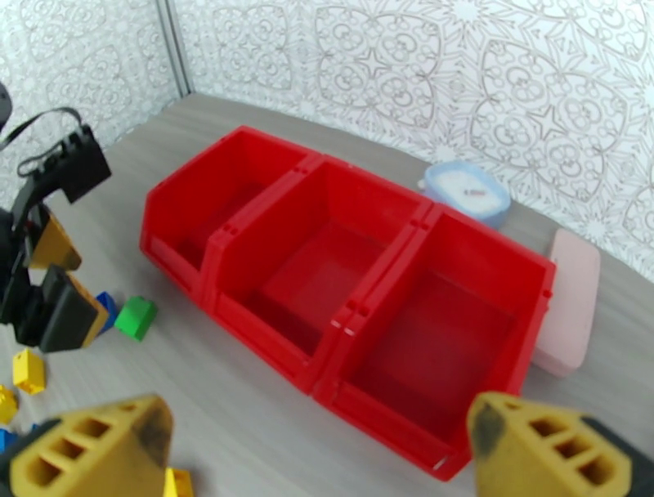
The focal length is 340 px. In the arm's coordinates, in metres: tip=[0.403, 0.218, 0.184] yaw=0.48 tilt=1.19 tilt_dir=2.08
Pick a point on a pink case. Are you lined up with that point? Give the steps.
Pink case: pixel (568, 306)
Where the gripper would land if lowered straight down: (345, 464)
Gap right in the image ≈ 0.216 m
Gap up in the image ≈ 0.104 m
Image right, in the arm's axes = (cos(yaw), sin(yaw)) = (cos(0.48), sin(0.48)) = (0.887, 0.462)
Image up, in the arm's axes = (-sin(yaw), cos(yaw)) = (-0.462, 0.887)
Move = gap right · image right + gap up · image up = 0.216 · (0.887, 0.462) + 0.104 · (-0.462, 0.887) = (0.144, 0.192) m
New position = tip + move = (0.403, 0.218) + (0.144, 0.192) = (0.547, 0.410) m
Length of the move = √(0.144² + 0.192²) = 0.240 m
Lined up (within 0.02 m)? 0.240 ≥ 0.02, so no
